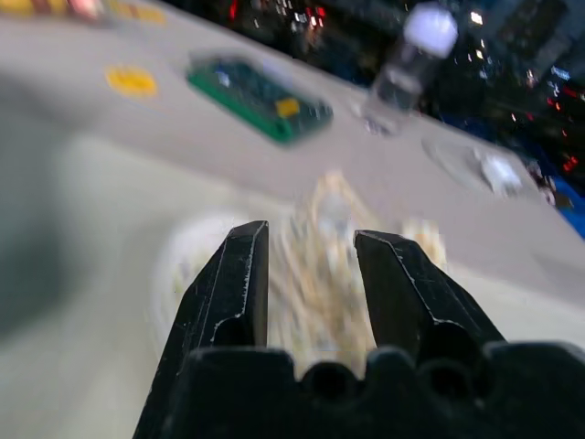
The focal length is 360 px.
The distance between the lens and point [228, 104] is 38.3 centimeters.
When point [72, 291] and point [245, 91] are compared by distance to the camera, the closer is point [72, 291].
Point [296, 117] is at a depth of 39.8 centimeters.
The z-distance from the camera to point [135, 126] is 30.3 centimeters.
